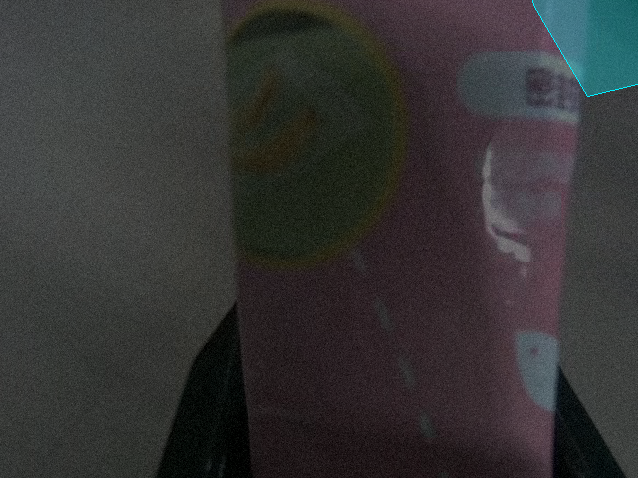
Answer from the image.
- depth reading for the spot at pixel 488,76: 6.2 cm
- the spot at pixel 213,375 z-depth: 6.6 cm
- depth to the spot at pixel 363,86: 6.4 cm
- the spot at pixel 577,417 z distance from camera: 6.6 cm
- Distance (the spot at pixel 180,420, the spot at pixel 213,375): 0.8 cm
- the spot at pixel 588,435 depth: 6.4 cm
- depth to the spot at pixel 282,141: 6.8 cm
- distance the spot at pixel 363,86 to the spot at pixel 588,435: 6.2 cm
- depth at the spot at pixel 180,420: 6.0 cm
